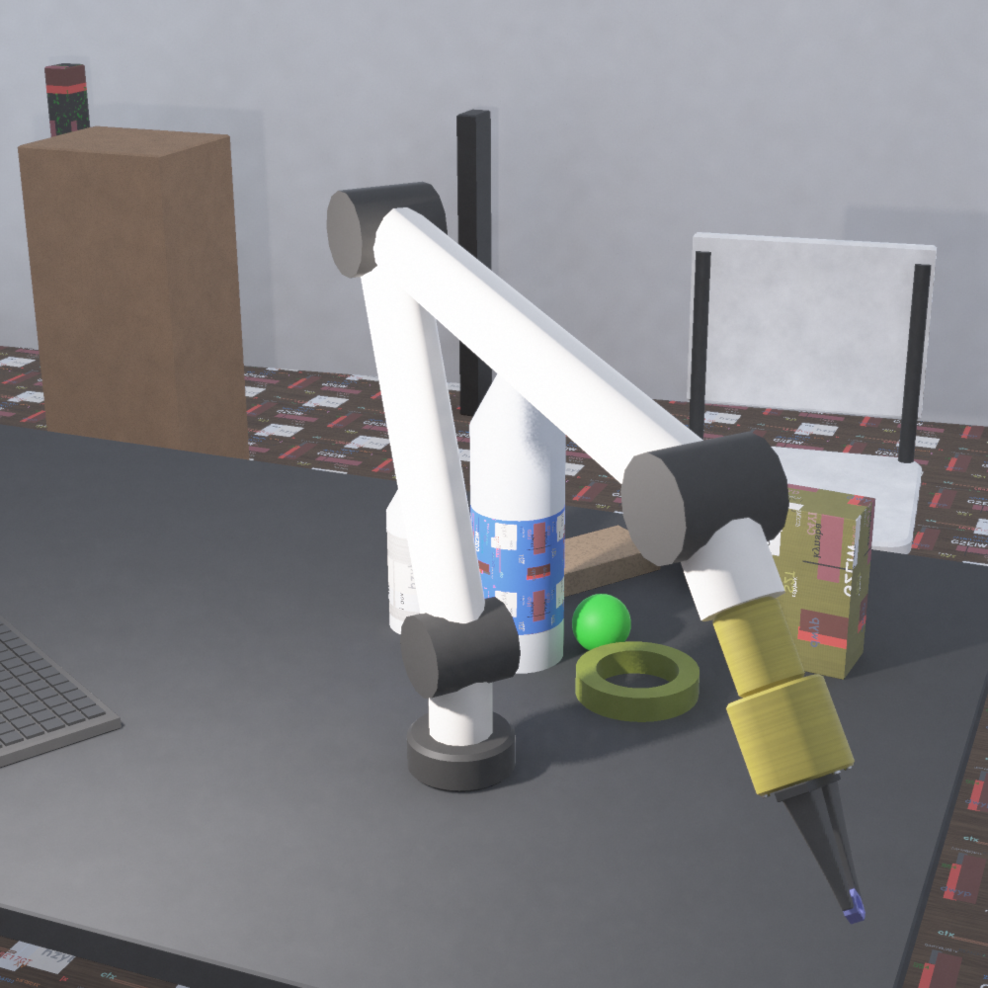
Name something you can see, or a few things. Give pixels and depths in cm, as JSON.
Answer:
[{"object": "bottle", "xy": [521, 518], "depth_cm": 153.7}, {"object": "ball", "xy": [601, 621], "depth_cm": 160.0}]

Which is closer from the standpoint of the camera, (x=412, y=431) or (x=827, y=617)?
(x=412, y=431)

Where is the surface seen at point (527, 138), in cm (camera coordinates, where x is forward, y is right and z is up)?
(470.6, 9.2, 98.8)

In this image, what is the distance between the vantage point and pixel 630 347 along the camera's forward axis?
15.862ft

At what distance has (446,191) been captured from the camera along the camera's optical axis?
15.827 feet

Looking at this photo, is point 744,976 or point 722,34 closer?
point 744,976

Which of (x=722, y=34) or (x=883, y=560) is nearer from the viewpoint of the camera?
(x=883, y=560)

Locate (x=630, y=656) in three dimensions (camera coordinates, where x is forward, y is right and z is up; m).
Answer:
(1.586, 0.128, -0.152)

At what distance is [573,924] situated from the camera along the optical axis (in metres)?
1.225

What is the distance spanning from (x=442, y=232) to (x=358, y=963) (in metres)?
0.551

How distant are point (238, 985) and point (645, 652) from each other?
0.548 m

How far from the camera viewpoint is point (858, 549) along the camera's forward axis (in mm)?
1544

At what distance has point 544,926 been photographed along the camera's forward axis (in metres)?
1.223

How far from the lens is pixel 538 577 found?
1562 mm

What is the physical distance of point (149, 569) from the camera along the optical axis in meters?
1.825

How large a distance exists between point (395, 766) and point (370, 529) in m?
0.533

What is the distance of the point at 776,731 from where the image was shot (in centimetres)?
97.7

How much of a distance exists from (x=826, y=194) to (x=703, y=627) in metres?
3.075
